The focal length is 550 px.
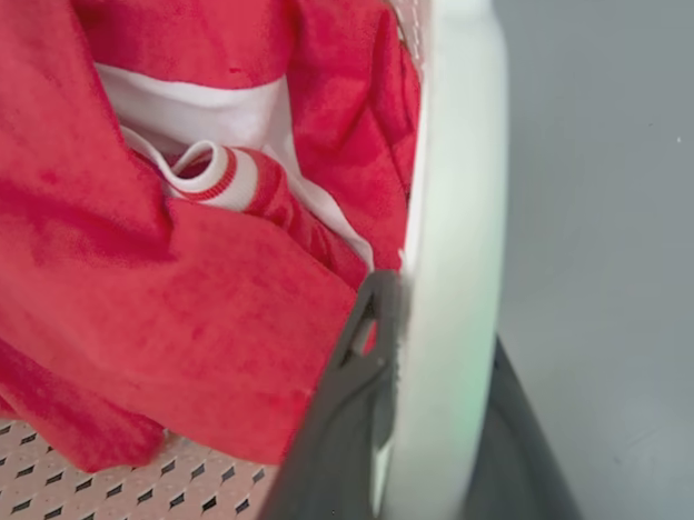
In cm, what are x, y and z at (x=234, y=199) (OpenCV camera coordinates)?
(-3.6, -2.0, 18.4)

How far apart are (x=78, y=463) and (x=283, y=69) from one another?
0.544 feet

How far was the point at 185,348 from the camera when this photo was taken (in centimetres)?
17.4

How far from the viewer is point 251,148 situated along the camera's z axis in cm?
19.6

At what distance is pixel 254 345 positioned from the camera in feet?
0.580

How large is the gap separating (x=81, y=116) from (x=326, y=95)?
3.37 inches

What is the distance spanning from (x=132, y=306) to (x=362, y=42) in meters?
0.123

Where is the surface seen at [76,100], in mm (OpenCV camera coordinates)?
(-79, -47, 169)

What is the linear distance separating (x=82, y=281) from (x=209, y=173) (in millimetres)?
49

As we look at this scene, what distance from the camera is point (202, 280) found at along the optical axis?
17.3 centimetres

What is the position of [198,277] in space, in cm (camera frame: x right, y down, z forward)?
(-4.5, 0.5, 17.3)

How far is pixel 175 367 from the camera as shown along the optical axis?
0.574ft

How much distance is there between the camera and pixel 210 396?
0.180m

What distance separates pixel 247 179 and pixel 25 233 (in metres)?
0.065

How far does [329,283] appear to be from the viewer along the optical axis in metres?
0.192

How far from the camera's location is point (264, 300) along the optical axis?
17.9 centimetres

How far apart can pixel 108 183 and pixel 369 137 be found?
0.097 meters

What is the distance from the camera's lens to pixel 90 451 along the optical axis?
22.0cm
